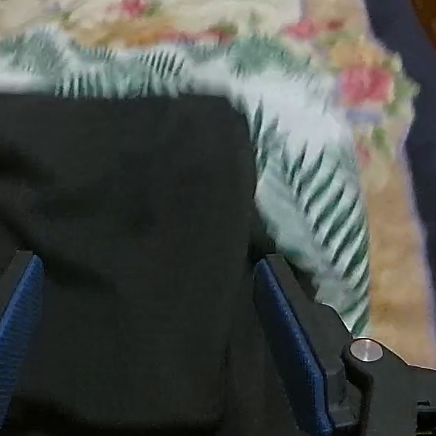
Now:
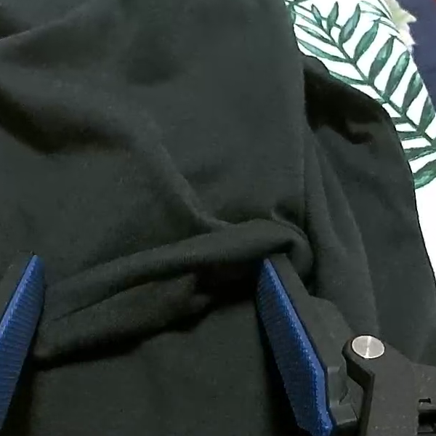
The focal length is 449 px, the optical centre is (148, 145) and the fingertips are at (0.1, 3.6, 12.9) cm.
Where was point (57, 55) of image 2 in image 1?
[66, 206]
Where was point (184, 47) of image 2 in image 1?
[164, 206]
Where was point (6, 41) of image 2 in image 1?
[23, 194]
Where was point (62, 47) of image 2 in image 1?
[71, 201]
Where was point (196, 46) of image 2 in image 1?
[173, 206]
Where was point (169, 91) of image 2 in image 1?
[149, 244]
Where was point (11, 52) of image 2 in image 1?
[33, 202]
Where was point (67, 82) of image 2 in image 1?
[73, 230]
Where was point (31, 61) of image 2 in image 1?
[47, 209]
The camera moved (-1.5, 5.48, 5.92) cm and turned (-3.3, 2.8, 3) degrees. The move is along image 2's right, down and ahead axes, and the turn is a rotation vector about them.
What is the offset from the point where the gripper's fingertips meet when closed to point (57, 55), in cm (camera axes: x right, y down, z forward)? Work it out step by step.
Match in image 1: (66, 206)
Lens distortion: small
With the camera's turn undone = (66, 206) rotated by (3.3, -2.8, -3) degrees = (46, 185)
Shift in y = 185 − 55 = 130 px
Pixels from centre = 185 − 145 = 40 px
Depth = (focal length × move down − pixels from centre × move ahead) / shift = (449 × 5.48 − 40 × 5.92) / 130 = (2460.52 − 236.8) / 130 = 2223.72 / 130 = 17.1 cm
Right of the camera = (x − centre x) × depth / focal length = (57 − 148) × 17.1 / 449 = -3.5 cm
Down from the camera = (y − centre y) × depth / focal length = (55 − 145) × 17.1 / 449 = -3.4 cm
From the fingertips = (right, down, depth) − fingertips = (-3.5, -3.4, 17.1) − (0.1, 3.6, 12.9) = (-3.6, -7.0, 4.2) cm
Between the fingers? no
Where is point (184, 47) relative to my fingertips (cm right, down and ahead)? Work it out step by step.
Match in image 1: (164, 206)
Lens distortion: small
With the camera's turn undone = (164, 206) rotated by (3.3, -2.8, -3) degrees = (144, 179)
Shift in y = 179 − 47 = 132 px
Pixels from centre = 179 − 145 = 34 px
Depth = (focal length × move down − pixels from centre × move ahead) / shift = (449 × 5.48 − 34 × 5.92) / 132 = (2460.52 − 201.28) / 132 = 2259.24 / 132 = 17.1 cm
Right of the camera = (x − centre x) × depth / focal length = (184 − 148) × 17.1 / 449 = 1.4 cm
Down from the camera = (y − centre y) × depth / focal length = (47 − 145) × 17.1 / 449 = -3.7 cm
From the fingertips = (right, down, depth) − fingertips = (1.4, -3.7, 17.1) − (0.1, 3.6, 12.9) = (1.3, -7.3, 4.2) cm
Between the fingers? no
